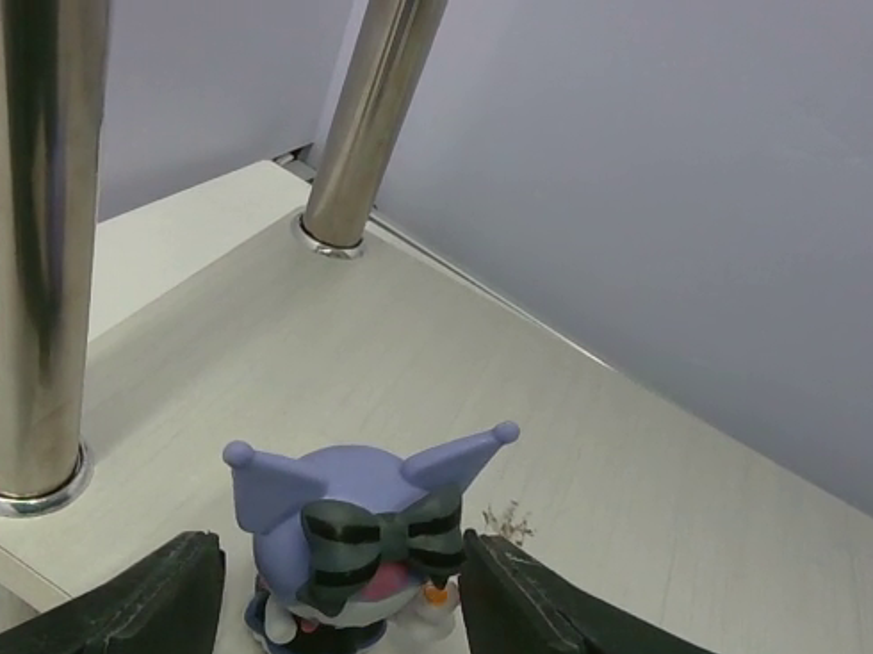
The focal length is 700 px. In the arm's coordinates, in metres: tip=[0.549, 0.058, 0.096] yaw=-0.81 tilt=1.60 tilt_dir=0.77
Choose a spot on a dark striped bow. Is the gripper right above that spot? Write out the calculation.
Dark striped bow: at (353, 539)
Going straight down, the gripper lands at: (330, 513)
Error right in the image ~ -0.002 m
Error up in the image ~ -0.023 m
Image right, in the arm's axes = (cos(yaw), sin(yaw)) = (cos(-0.81), sin(-0.81)) = (0.689, -0.724)
Image up, in the arm's axes = (-sin(yaw), cos(yaw)) = (0.724, 0.689)
Move = error right * image right + error up * image up = -0.002 * (0.689, -0.724) + (-0.023) * (0.724, 0.689) = (-0.018, -0.014) m
Goal = tip + move = (0.549, 0.058) + (-0.018, -0.014) = (0.531, 0.044) m
Length of the move = sqrt((-0.018)**2 + (-0.014)**2) = 0.023 m
Lined up (within 0.02 m)? 0.023 >= 0.02, so no
